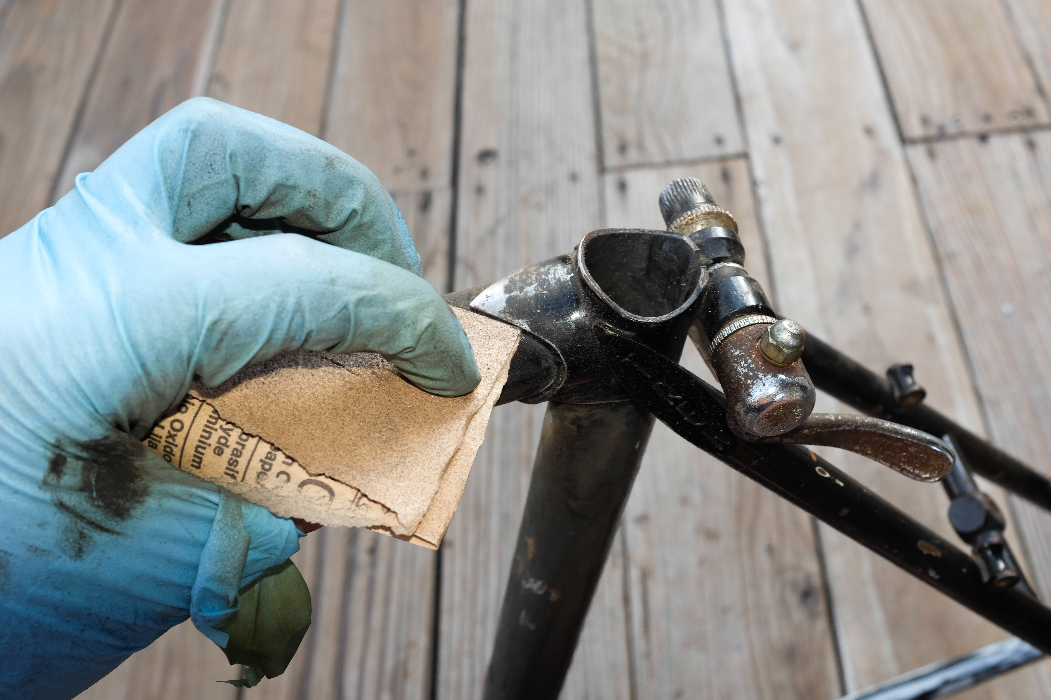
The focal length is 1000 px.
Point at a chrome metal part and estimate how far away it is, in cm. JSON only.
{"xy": [738, 320], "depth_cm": 26.6}
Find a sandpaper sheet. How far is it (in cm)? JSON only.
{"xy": [343, 437], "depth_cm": 25.9}
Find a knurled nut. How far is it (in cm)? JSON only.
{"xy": [737, 328], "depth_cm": 26.4}
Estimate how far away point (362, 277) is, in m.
0.254
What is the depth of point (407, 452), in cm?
25.9
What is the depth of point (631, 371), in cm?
26.6
